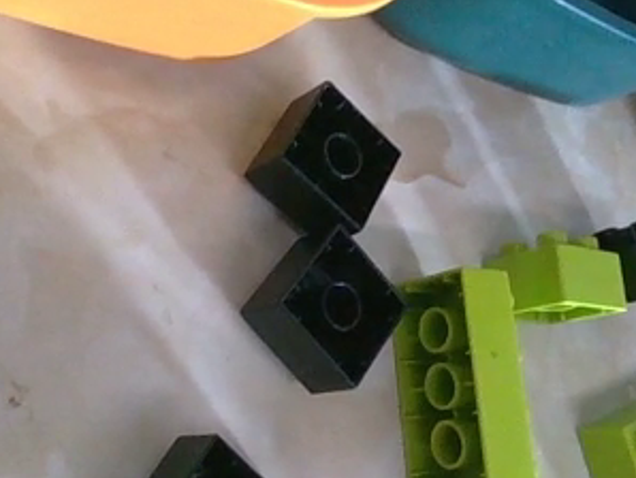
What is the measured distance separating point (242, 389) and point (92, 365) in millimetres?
43

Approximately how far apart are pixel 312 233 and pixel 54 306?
0.074 metres

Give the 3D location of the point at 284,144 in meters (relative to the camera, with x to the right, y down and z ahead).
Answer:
(-0.009, -0.026, 0.227)

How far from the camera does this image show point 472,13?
0.262 m

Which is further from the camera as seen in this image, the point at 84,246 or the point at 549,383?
the point at 549,383

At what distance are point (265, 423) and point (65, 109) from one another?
9.9 cm

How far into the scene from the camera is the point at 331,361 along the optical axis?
21.7cm

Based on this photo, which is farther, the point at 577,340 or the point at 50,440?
the point at 577,340

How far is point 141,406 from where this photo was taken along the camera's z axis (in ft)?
0.683

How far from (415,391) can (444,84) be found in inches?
4.40

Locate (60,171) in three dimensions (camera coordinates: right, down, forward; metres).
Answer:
(-0.065, -0.017, 0.208)

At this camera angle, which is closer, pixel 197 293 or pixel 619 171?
pixel 197 293

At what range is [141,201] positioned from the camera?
220 mm

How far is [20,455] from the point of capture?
0.188 meters

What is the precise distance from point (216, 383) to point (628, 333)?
18.2 cm

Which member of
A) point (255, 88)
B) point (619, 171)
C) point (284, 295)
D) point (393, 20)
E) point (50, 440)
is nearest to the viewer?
point (50, 440)

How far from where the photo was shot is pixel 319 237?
229 mm

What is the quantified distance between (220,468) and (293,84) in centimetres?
12.2

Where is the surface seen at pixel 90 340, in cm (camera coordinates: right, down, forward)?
(-5.6, 2.5, 20.4)

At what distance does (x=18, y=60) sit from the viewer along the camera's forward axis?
0.680 ft

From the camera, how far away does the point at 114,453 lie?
0.201m

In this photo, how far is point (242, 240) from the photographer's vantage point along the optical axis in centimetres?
23.7

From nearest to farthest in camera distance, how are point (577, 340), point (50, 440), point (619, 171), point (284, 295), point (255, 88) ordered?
1. point (50, 440)
2. point (284, 295)
3. point (255, 88)
4. point (577, 340)
5. point (619, 171)
